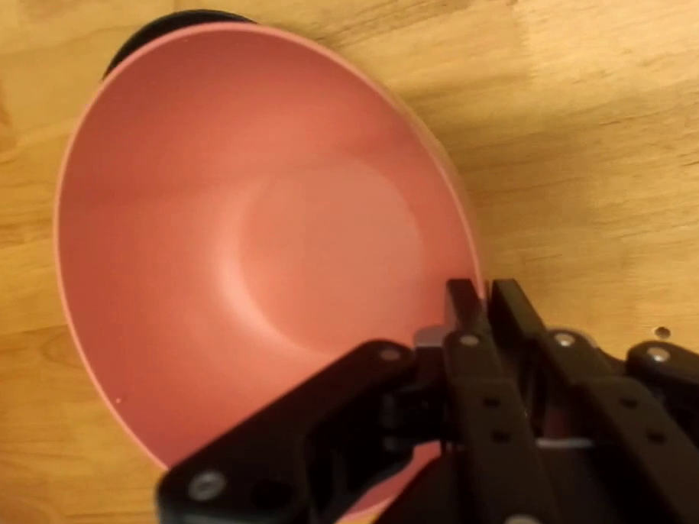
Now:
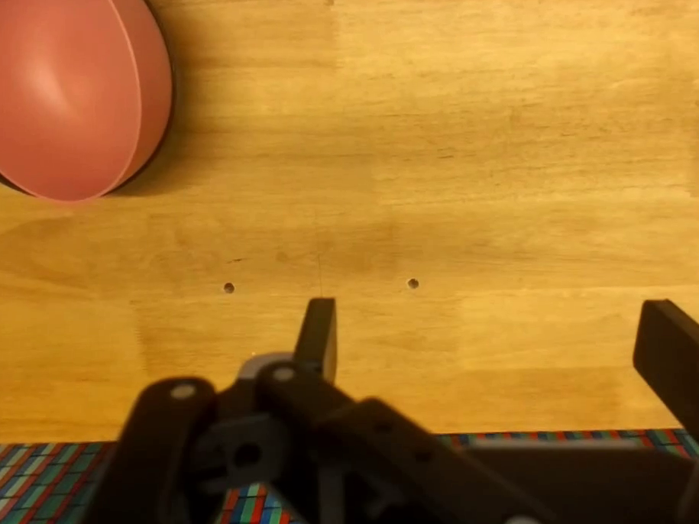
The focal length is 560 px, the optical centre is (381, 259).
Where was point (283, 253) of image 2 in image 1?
hidden
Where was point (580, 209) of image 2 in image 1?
out of view
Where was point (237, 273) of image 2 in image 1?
hidden
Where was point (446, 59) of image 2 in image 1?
[679, 36]
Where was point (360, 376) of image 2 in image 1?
hidden
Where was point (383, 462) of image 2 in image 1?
on the gripper
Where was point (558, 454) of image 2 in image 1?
on the gripper
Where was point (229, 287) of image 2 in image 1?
hidden
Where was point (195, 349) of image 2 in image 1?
hidden
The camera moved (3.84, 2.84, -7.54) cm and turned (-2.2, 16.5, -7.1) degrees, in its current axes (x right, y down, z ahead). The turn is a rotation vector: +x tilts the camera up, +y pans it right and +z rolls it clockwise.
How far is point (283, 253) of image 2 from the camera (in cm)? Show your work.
Match in image 1: hidden, so can't triangulate
Depth by eye ≈ 47.8 cm
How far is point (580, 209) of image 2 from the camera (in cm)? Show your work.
Match in image 1: out of view, so can't triangulate
Depth by eye ≈ 46.3 cm
